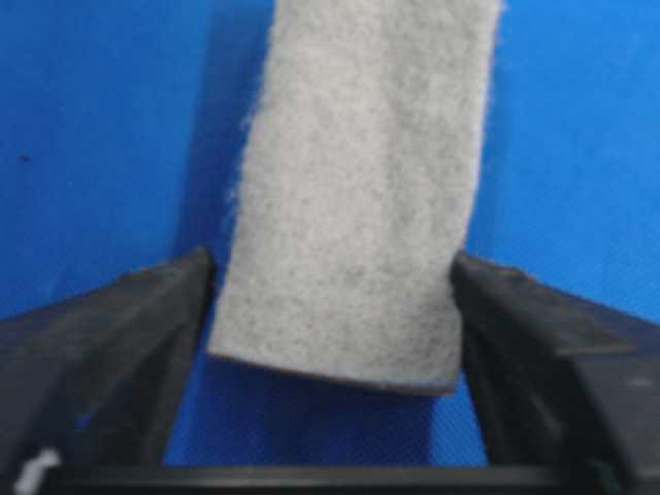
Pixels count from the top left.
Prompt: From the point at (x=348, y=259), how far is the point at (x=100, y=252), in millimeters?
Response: Approximately 65 millimeters.

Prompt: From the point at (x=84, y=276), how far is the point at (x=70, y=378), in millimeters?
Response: Approximately 76 millimeters.

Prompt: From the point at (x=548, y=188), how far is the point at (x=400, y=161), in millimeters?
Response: Approximately 37 millimeters.

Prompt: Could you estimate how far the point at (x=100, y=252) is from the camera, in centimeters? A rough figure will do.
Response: Approximately 16 centimeters.

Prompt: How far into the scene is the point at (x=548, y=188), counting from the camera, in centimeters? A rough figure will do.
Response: Approximately 15 centimeters.

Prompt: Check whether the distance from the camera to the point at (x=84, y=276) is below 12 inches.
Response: Yes.

